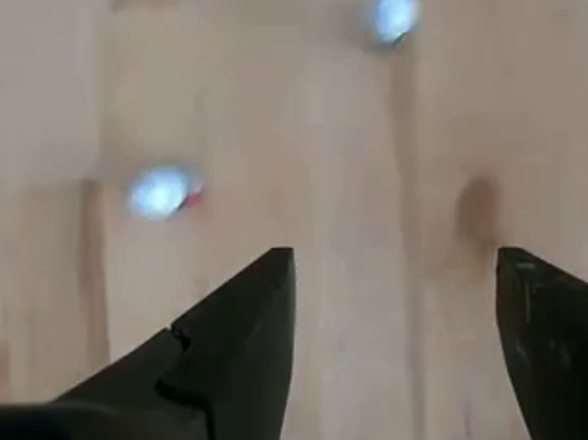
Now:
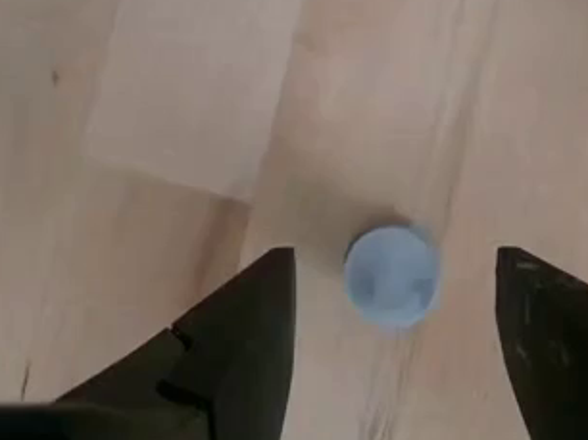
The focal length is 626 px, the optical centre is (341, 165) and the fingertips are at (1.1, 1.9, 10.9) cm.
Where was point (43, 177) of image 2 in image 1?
out of view
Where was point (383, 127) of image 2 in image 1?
[159, 117]
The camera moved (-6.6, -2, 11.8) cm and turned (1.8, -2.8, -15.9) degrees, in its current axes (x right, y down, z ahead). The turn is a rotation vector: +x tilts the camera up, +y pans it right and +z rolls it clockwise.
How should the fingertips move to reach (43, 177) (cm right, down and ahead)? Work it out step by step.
Same point in image 1: out of view, so can't triangulate
Estimated depth ≈ 15.1 cm
Right of the camera = (x - centre x) × depth / focal length = (43 - 341) × 15.1 / 626 = -7.2 cm
Down from the camera = (y - centre y) × depth / focal length = (177 - 165) × 15.1 / 626 = 0.3 cm
Offset = (right, down, depth) - fingertips = (-7.2, 0.3, 15.1) - (1.1, 1.9, 10.9) = (-8.3, -1.6, 4.2) cm
Between the fingers? no
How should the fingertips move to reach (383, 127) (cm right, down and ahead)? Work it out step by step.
Same point in image 1: (159, 117)
Lens distortion: small
Without the rotation = (159, 117) rotated by (-1.8, 2.8, 15.9) degrees = (209, 94)
Shift in x = 209 - 383 = -174 px
Pixels from centre = 209 - 341 = -132 px
Depth = (focal length × move right - pixels from centre × move ahead) / shift = (626 × (-6.6) - (-132) × 11.8) / (-174) = (-4131.6 - (-1557.6)) / (-174) = -2574 / (-174) = 14.8 cm
Right of the camera = (x - centre x) × depth / focal length = (383 - 341) × 14.8 / 626 = 1.0 cm
Down from the camera = (y - centre y) × depth / focal length = (127 - 165) × 14.8 / 626 = -0.9 cm
Offset = (right, down, depth) - fingertips = (1.0, -0.9, 14.8) - (1.1, 1.9, 10.9) = (-0.1, -2.8, 3.9) cm
Between the fingers? no
